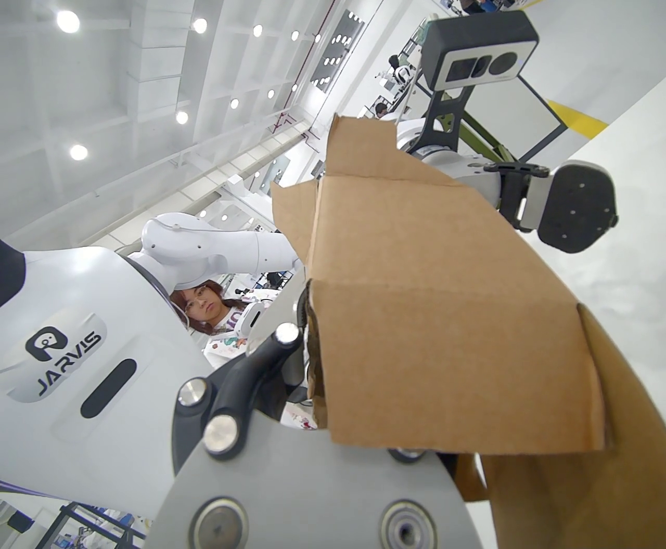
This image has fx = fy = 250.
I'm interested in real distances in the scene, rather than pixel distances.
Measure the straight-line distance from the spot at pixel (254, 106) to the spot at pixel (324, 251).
23.7ft
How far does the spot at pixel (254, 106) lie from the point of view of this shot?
19.7ft
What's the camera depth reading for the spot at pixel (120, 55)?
10.7ft
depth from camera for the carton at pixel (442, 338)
0.2ft
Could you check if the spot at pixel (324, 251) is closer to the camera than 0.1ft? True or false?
false
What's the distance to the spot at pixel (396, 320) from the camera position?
0.2ft
